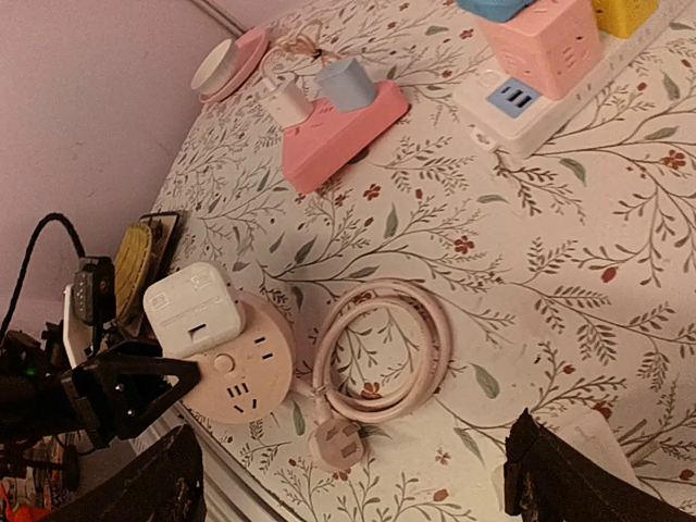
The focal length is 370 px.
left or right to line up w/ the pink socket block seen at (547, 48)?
Right.
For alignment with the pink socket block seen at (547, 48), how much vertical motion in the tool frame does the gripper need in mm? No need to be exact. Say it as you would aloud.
Up one hundred twenty-five millimetres.
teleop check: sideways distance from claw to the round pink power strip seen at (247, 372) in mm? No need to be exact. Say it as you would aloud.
Left seventy-four millimetres.
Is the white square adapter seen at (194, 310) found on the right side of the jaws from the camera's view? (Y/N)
N.
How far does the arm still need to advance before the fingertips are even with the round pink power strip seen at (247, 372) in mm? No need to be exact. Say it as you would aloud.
One hundred thirty-one millimetres.
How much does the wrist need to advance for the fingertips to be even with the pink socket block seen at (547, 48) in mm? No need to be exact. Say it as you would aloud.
One hundred forty-three millimetres.
